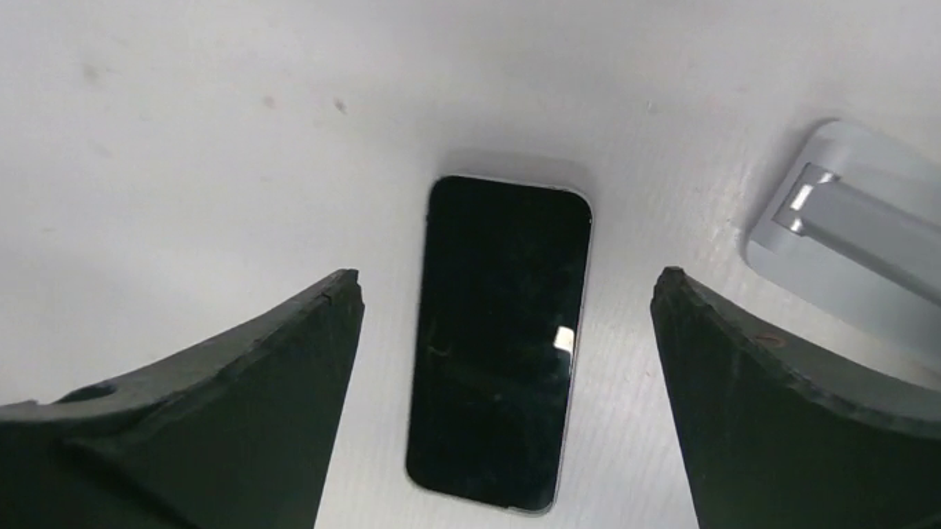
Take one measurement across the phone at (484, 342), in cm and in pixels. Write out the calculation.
Physical span ≈ 6.9 cm
Edges: (416, 333), (573, 354)
Apparent span = √((573 − 416)² + (354 − 333)²) = 158 px
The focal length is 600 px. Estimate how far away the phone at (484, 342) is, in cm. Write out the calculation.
Depth = focal length × physical span / apparent span = 600 × 6.9 / 158 = 26.2 cm
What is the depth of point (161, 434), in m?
0.063
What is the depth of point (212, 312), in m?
0.287
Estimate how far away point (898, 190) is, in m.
0.223
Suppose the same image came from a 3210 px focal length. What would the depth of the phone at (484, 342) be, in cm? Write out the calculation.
Depth = focal length × physical span / apparent span = 3210 × 6.9 / 158 = 140.2 cm
